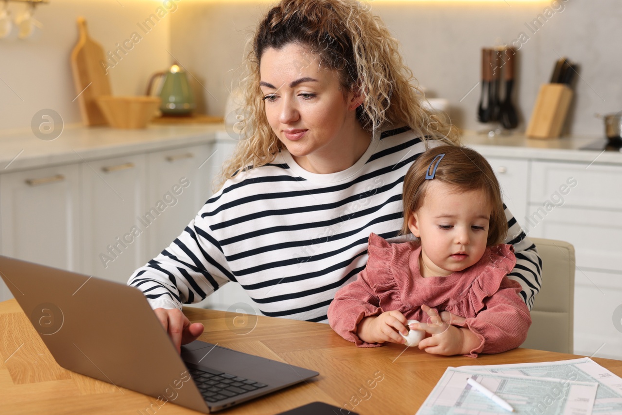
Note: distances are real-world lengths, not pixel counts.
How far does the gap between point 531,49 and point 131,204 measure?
190cm

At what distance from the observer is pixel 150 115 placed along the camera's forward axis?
331cm

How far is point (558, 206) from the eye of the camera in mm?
2735

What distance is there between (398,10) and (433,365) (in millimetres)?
2746

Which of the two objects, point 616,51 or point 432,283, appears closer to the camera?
point 432,283

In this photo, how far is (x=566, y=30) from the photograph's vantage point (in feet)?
10.4

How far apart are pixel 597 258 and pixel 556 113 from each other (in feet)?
2.37

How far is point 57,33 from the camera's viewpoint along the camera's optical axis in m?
3.22

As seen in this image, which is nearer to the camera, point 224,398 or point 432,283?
point 224,398

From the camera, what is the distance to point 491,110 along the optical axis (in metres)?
3.27

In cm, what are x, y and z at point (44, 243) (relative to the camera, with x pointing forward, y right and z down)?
(248, -91, 12)

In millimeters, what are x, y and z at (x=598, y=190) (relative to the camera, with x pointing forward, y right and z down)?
(2679, 1095, -67)

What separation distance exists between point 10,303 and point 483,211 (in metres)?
0.88

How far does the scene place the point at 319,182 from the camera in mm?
1436

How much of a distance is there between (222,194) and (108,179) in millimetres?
1361

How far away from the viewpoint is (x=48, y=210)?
2470mm

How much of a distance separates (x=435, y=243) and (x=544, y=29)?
236 cm

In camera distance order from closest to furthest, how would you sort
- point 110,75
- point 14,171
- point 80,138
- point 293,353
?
1. point 293,353
2. point 14,171
3. point 80,138
4. point 110,75

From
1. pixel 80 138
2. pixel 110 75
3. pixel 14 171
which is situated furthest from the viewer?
pixel 110 75

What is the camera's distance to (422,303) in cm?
120

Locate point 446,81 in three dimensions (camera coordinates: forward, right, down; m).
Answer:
(3.43, 0.65, -0.61)

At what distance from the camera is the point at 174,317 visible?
111 centimetres

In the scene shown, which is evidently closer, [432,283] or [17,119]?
[432,283]
